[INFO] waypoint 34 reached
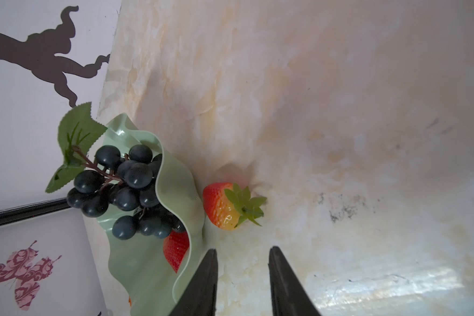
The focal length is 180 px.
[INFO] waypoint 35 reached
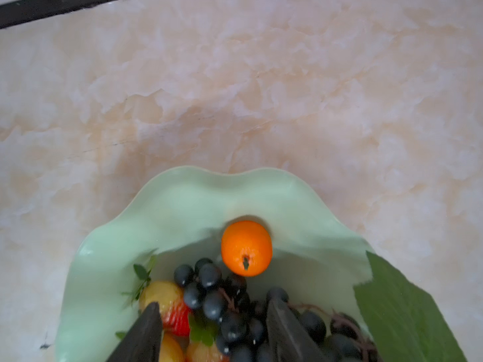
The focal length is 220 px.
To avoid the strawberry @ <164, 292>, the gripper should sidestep right.
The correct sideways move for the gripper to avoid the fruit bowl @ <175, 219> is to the right.
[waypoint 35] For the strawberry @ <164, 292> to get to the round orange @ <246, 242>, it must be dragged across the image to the right.
